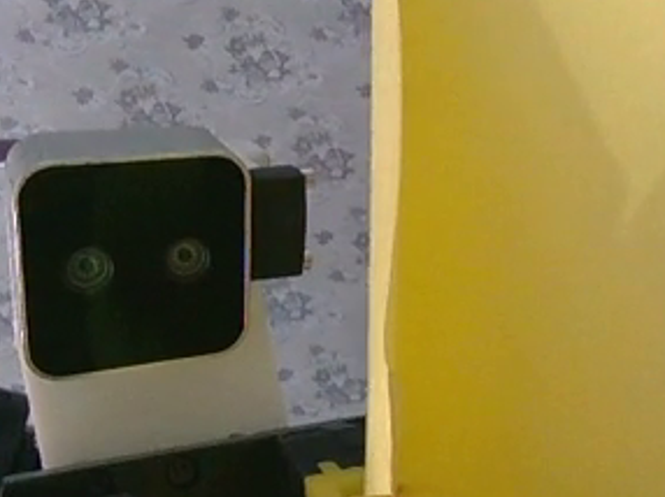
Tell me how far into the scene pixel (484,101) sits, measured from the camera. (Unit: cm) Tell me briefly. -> Looking through the camera, pixel (484,101) is about 9.6cm away.
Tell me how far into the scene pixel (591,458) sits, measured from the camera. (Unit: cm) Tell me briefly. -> Looking through the camera, pixel (591,458) is about 10.3cm away.
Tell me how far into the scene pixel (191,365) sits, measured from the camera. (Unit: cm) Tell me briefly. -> Looking through the camera, pixel (191,365) is about 18.1cm away.
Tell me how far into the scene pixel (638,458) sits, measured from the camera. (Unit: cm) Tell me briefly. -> Looking through the camera, pixel (638,458) is about 10.3cm away.
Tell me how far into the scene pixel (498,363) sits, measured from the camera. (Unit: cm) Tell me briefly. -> Looking through the camera, pixel (498,363) is about 10.3cm away.
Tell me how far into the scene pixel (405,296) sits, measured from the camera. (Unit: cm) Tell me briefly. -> Looking through the camera, pixel (405,296) is about 10.3cm away.
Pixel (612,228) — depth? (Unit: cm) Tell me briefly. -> Pixel (612,228) has a depth from the camera of 9.7cm.
